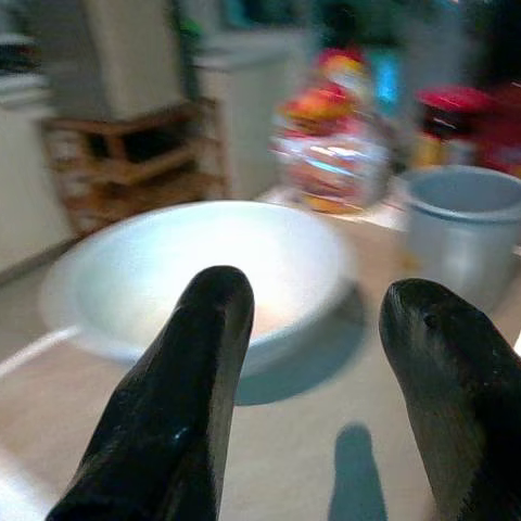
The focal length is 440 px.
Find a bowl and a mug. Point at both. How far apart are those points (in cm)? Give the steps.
Bowl: at (178, 255), depth ≈ 29.0 cm
Mug: at (469, 223), depth ≈ 25.6 cm
Gap in the image plane ≈ 17.9 cm
Depth gap = 29.0 - 25.6 = 3.4 cm
Straight-line distance = √(gap in the image plane² + depth gap²) = √(17.9² + 3.4²) = 18.2 cm
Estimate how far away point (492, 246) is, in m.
0.257
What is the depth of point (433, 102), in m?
0.409
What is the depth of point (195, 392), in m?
0.060
